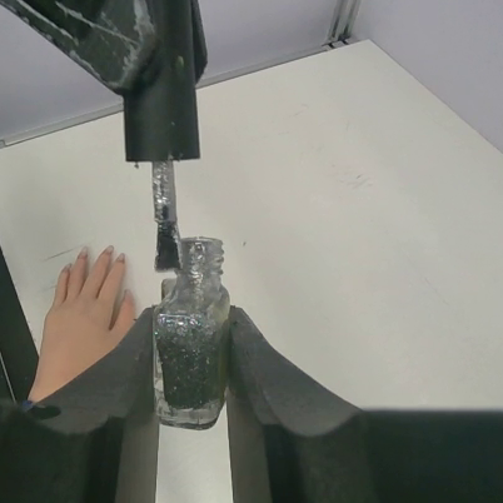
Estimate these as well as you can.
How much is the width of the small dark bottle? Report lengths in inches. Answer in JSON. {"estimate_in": 0.7}
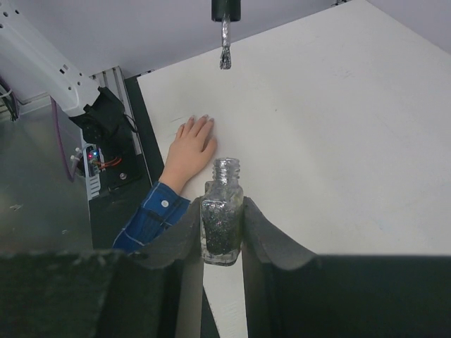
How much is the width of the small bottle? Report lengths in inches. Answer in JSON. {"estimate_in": 0.7}
